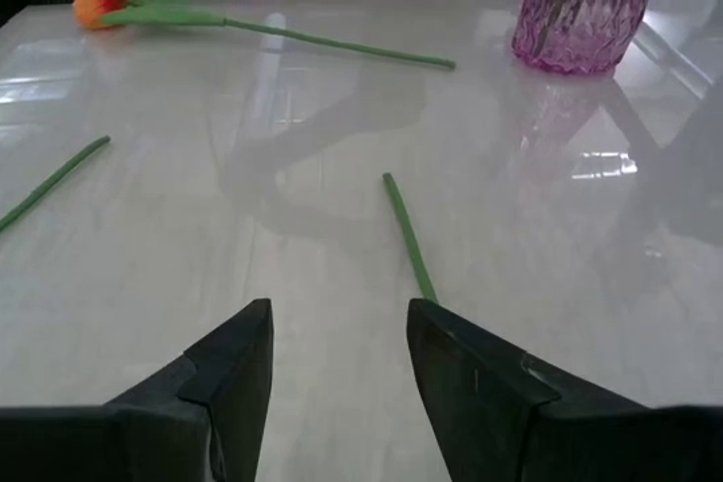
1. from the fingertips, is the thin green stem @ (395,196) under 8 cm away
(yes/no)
no
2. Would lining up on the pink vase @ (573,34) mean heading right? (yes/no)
yes
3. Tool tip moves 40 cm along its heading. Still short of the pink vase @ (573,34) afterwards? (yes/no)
no
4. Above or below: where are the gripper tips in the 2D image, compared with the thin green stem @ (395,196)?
below
